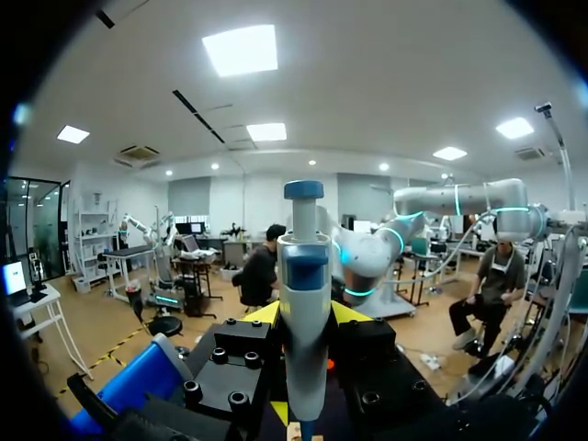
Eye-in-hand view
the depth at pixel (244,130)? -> Around 274.3 centimeters.
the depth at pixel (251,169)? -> Around 481.2 centimeters.
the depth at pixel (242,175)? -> Around 516.8 centimeters.
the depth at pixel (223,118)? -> Around 224.4 centimeters.
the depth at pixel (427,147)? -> Around 304.4 centimeters.
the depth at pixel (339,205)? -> Around 546.0 centimeters.
